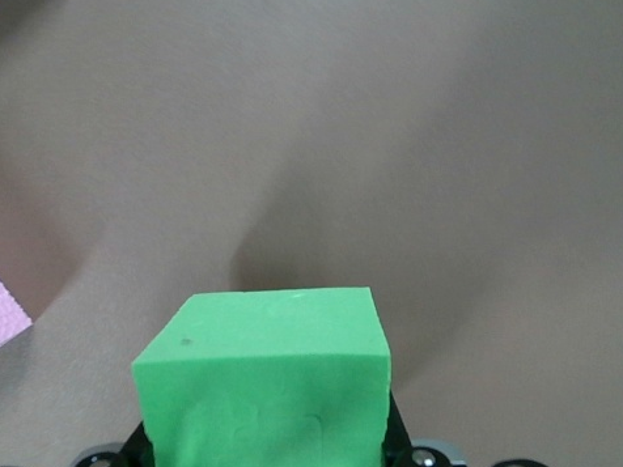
how far away is the point at (114,28) from the point at (556,402)
Use cm.
=> 22.5 cm
Find the depth of the point at (414,385). Use cm.
=> 20.4 cm
Where along the depth axis is the point at (284,436), counting from the camera in cm?
=> 12.1 cm
Find the real distance, not the image one, between the point at (169,221) and the point at (470,174). Use cm.
=> 11.6 cm
In this picture, how far from the camera is the point at (169,221) in cm?
=> 19.4 cm
How far is the point at (491,199) from me, looking through this camera in cm?
=> 19.1 cm
